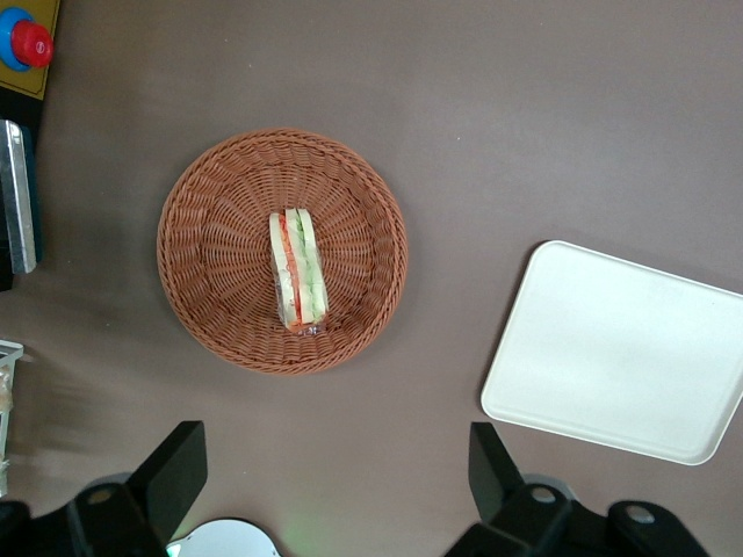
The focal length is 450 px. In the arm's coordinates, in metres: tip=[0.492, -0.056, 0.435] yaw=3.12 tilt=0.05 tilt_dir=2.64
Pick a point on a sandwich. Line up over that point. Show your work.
Sandwich: at (298, 267)
Where the gripper would land: (349, 263)
Gap right in the image ~ -0.055 m
Gap up in the image ~ 0.008 m
Image right, in the arm's axes = (cos(yaw), sin(yaw)) = (cos(3.12), sin(3.12)) = (-1.000, 0.022)
Image up, in the arm's axes = (-sin(yaw), cos(yaw)) = (-0.022, -1.000)
Move = gap right * image right + gap up * image up = -0.055 * (-1.000, 0.022) + 0.008 * (-0.022, -1.000) = (0.055, -0.009) m
Target = tip + move = (0.492, -0.056) + (0.055, -0.009) = (0.547, -0.065) m
Distance to move = sqrt(0.055**2 + (-0.009)**2) = 0.056 m
Already lined up (within 0.02 m)? 0.056 >= 0.02, so no
